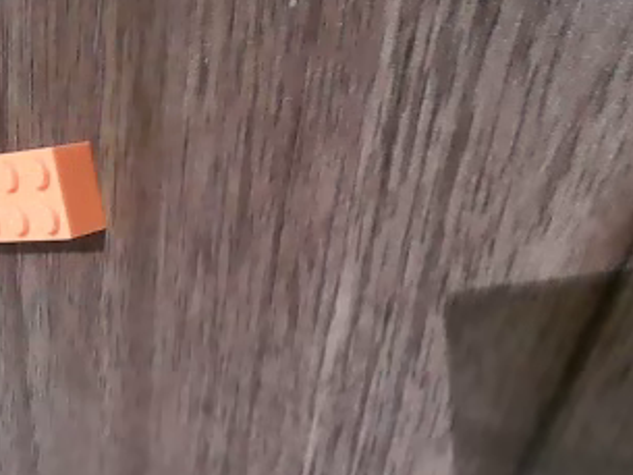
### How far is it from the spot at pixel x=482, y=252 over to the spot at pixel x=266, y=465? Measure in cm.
5.8 centimeters

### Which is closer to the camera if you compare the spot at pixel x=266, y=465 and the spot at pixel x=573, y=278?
the spot at pixel x=573, y=278

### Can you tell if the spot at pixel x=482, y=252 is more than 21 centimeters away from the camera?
no

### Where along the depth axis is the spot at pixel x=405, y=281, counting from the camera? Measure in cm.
11.7 centimeters

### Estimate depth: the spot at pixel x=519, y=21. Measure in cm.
10.5 centimeters

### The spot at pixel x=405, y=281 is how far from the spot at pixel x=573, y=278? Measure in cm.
2.3 centimeters

